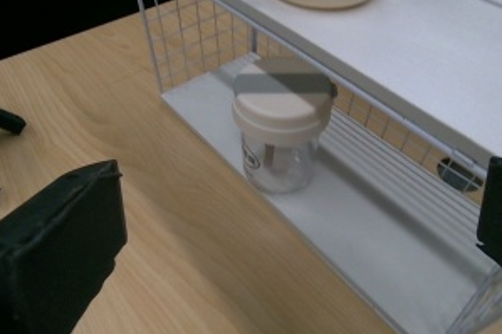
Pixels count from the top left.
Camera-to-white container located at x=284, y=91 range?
Roughly 287 mm.
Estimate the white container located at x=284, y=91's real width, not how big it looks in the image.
Roughly 71 mm.
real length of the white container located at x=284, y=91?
Roughly 123 mm.
